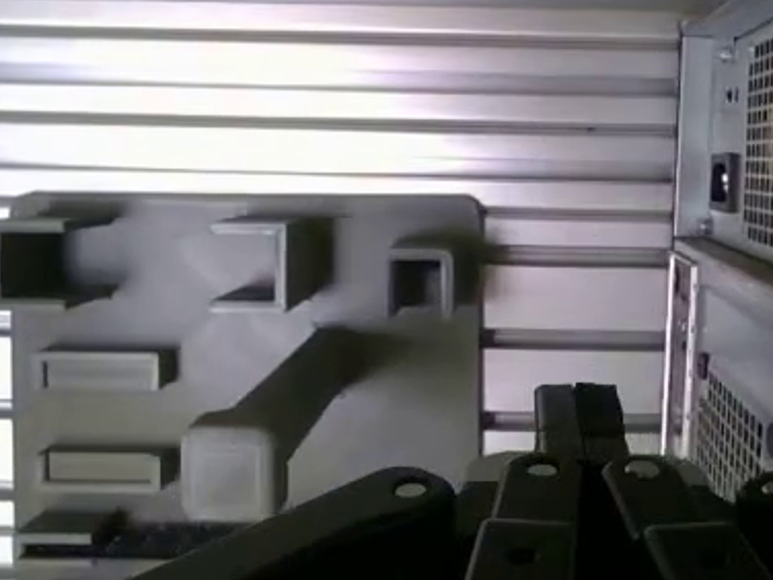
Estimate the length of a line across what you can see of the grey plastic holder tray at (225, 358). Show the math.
Physical span ≈ 21.5 cm
Opposite edges: (15, 402), (480, 402)
Apparent span = 480 - 15 = 465 px
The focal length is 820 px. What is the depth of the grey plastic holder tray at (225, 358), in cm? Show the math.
Distance = focal length × physical span / apparent span = 820 × 21.5 / 465 = 37.9 cm
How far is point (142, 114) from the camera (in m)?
0.377
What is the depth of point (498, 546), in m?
0.093
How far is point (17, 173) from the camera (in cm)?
37.7
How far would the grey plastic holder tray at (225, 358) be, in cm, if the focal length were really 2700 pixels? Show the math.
Distance = focal length × physical span / apparent span = 2700 × 21.5 / 465 = 124.8 cm
